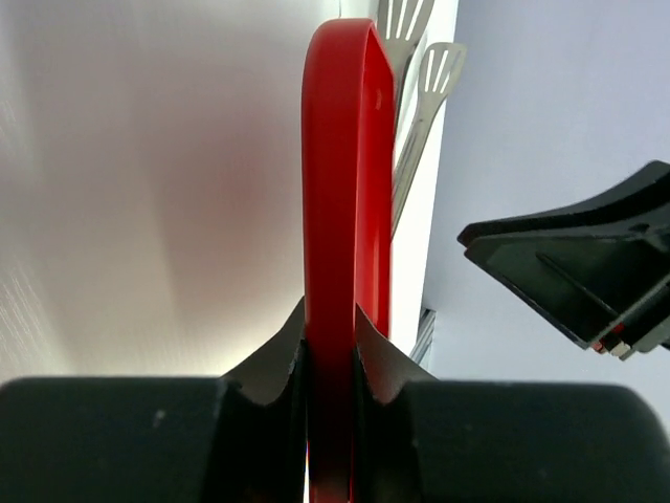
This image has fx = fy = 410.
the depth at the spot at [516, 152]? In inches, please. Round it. That's 24 inches.
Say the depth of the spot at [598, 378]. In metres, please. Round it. It's roughly 0.71 metres from the lens.
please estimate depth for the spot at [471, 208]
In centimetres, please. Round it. It's about 69 centimetres away.
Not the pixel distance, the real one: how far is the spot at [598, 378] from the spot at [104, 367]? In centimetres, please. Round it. Straight line: 79 centimetres.
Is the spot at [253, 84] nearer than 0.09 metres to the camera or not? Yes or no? no
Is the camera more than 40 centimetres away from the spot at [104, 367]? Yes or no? no
